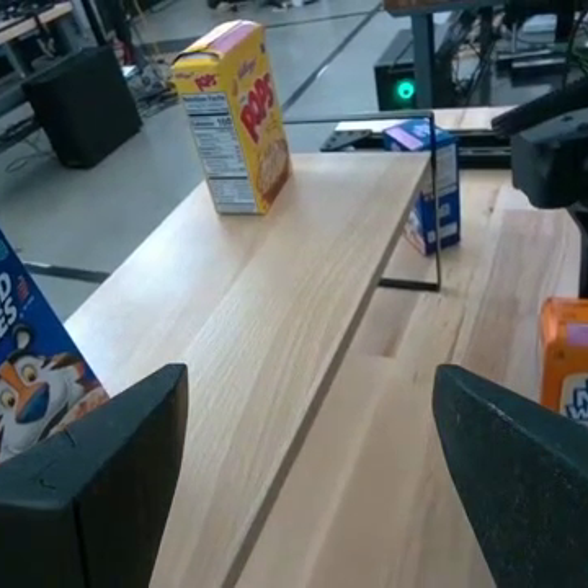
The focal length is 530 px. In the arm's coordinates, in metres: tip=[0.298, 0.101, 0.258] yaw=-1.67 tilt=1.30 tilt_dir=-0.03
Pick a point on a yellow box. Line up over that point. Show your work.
Yellow box: pixel (231, 111)
Spot straight below the gripper: below the image
Error right in the image ≈ -0.043 m
Error up in the image ≈ 0.287 m
Image right, in the arm's axes = (cos(yaw), sin(yaw)) = (cos(-1.67), sin(-1.67)) = (-0.099, -0.995)
Image up, in the arm's axes = (-sin(yaw), cos(yaw)) = (0.995, -0.099)
Move = error right × image right + error up × image up = -0.043 × (-0.099, -0.995) + 0.287 × (0.995, -0.099) = (0.290, 0.014) m
Target = tip + move = (0.298, 0.101) + (0.290, 0.014) = (0.588, 0.115) m
Distance to move = √(0.290² + 0.014²) = 0.290 m
Lined up before the move (within 0.02 m)? 0.290 ≥ 0.02, so no
